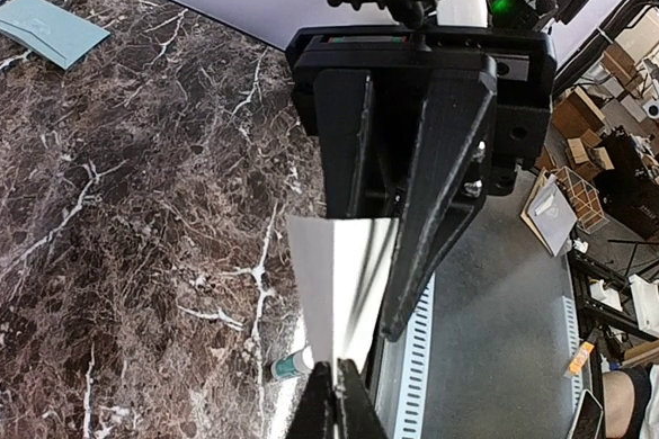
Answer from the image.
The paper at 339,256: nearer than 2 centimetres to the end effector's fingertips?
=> No
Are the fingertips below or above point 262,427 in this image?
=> Above
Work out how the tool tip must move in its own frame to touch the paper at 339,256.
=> 0.1 centimetres right / 3.1 centimetres up / 1.3 centimetres forward
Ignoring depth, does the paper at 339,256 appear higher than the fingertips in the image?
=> Yes
